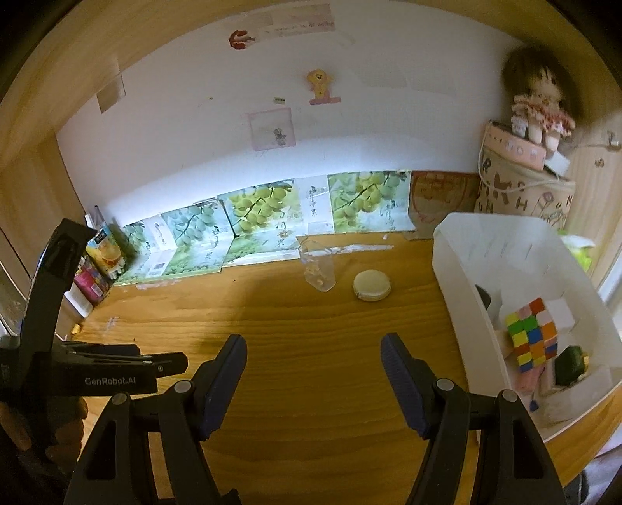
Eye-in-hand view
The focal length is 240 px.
[INFO] point x=341, y=455 depth estimate: 0.187 metres
[INFO] point x=346, y=220 minus point x=503, y=158 depth: 0.194 metres
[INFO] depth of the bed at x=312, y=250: bed not visible
[INFO] camera-to-white bin at x=463, y=295 distance: 0.231 metres
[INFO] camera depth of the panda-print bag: no panda-print bag in this image
